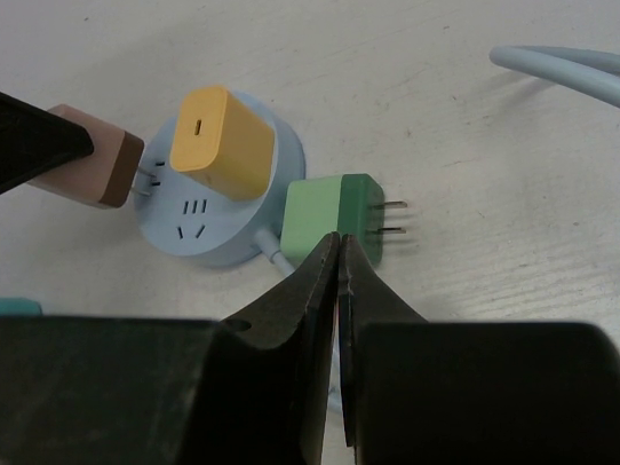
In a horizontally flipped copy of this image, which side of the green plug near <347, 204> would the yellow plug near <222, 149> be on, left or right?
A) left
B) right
B)
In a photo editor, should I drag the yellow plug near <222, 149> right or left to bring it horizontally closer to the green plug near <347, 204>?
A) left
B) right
B)
